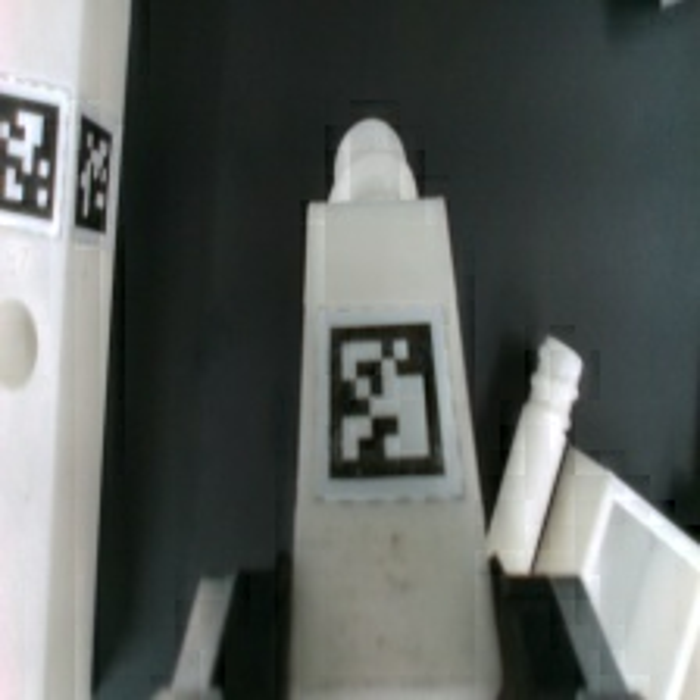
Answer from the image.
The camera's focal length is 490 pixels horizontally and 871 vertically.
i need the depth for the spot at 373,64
Roughly 18.0 centimetres.

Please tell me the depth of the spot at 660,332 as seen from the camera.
Roughly 18.3 centimetres.

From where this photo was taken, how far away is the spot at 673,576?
Roughly 16.3 centimetres.

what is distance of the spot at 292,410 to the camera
Roughly 18.3 centimetres.

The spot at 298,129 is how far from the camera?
Roughly 18.0 centimetres.

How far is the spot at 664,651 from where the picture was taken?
Roughly 16.5 centimetres.

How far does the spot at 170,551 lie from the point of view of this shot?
Roughly 18.4 centimetres.

